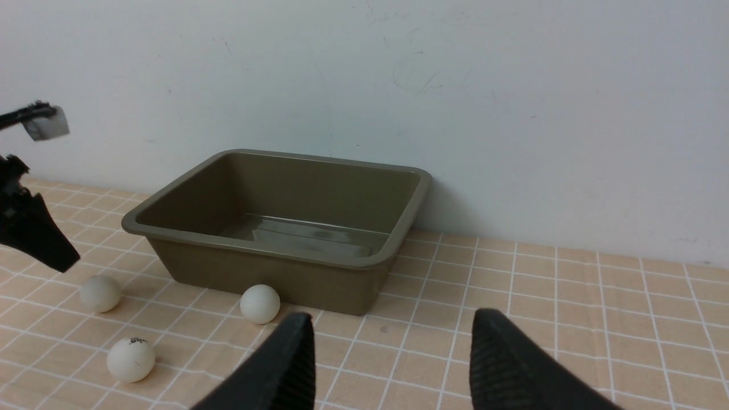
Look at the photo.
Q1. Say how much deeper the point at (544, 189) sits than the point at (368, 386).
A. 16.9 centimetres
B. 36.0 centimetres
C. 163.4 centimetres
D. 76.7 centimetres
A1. A.

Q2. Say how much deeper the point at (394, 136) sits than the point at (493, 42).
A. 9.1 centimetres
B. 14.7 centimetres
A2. A.

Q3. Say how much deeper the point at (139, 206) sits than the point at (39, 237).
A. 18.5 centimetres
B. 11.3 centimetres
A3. B.

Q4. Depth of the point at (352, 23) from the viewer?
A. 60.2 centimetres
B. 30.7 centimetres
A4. A.

